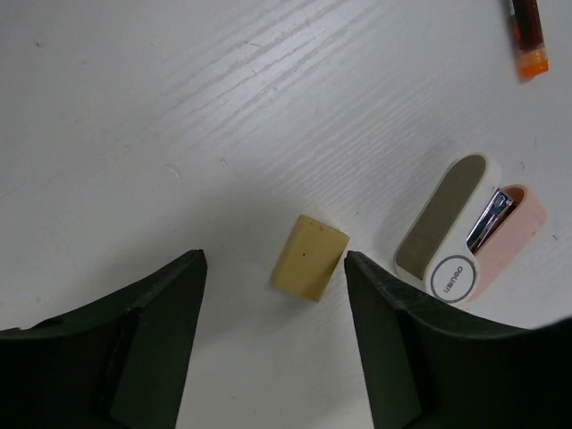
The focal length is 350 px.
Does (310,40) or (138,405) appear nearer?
(138,405)

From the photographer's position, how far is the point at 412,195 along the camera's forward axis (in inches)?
6.39

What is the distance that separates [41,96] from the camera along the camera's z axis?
0.132 meters

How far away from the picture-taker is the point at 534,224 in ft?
0.489

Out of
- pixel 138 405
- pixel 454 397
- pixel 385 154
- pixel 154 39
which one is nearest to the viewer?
pixel 454 397

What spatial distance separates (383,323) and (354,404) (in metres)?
0.107

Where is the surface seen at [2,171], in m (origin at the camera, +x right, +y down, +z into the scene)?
(-0.111, -0.019, 0.135)

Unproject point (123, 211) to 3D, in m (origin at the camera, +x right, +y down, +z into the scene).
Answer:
(-0.068, -0.003, 0.144)

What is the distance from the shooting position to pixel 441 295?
14.4cm

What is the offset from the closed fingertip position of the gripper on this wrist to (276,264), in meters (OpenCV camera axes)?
(0.000, 0.004, 0.008)

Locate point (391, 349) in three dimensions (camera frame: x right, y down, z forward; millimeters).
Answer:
(26, 32, 87)

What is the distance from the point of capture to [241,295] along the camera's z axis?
158 mm

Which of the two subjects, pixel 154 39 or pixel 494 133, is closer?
pixel 154 39

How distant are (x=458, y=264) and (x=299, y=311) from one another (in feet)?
0.237

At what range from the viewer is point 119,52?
13.3 centimetres

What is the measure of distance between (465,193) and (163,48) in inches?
5.30

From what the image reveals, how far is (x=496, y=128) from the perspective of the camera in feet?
0.534

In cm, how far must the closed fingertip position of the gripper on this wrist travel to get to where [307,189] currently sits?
3.3

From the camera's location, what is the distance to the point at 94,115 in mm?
136

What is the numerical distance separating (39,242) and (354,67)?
14.9 centimetres

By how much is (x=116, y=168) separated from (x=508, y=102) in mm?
177

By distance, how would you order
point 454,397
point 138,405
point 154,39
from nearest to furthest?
point 454,397, point 138,405, point 154,39

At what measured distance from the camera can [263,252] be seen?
0.156m

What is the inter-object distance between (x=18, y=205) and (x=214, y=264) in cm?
8.1

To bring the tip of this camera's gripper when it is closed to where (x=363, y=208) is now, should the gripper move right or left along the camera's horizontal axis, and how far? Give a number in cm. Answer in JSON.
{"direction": "right", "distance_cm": 4.0}

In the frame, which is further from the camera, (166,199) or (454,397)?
(166,199)

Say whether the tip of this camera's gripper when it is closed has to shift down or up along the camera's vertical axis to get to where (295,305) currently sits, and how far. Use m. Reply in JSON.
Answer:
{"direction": "down", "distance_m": 0.024}
